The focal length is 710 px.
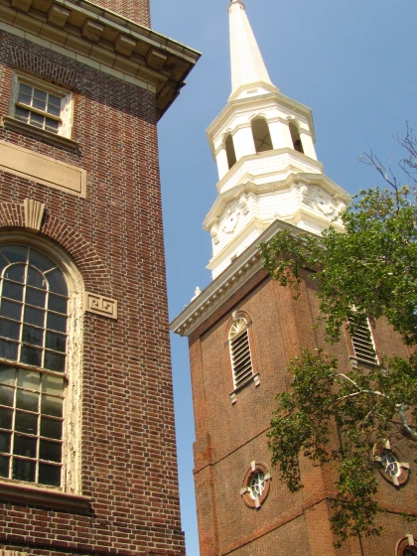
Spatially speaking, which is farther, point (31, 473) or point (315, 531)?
point (315, 531)

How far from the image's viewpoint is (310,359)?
1701cm

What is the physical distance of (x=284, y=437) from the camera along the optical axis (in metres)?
16.8

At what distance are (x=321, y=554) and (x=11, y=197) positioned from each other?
1511cm

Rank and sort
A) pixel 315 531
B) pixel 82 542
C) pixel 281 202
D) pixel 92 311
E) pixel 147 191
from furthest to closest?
pixel 281 202 → pixel 315 531 → pixel 147 191 → pixel 92 311 → pixel 82 542

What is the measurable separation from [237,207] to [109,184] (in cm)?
2377

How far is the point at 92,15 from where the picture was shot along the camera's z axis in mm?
13093

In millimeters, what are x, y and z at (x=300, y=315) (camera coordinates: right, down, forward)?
(3335, 1355, 25956)

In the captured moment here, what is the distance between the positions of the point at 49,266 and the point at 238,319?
1984cm

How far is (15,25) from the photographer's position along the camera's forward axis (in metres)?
12.6

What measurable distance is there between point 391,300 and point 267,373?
33.5 ft

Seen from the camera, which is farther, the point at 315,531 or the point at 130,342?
the point at 315,531

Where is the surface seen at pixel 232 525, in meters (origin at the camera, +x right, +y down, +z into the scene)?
(0.88, 8.96, 25.63)

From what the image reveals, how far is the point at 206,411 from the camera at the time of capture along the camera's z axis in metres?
29.4

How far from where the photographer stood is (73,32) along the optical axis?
13.1 m

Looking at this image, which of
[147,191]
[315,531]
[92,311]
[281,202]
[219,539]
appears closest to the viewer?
[92,311]

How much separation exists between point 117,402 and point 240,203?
26414mm

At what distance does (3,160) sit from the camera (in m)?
10.7

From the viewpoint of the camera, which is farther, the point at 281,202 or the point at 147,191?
the point at 281,202

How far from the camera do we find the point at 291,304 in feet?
86.1

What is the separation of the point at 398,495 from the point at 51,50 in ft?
57.6

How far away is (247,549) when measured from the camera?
24.4m

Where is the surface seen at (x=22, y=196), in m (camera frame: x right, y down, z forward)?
(-2.74, -1.20, 10.43)
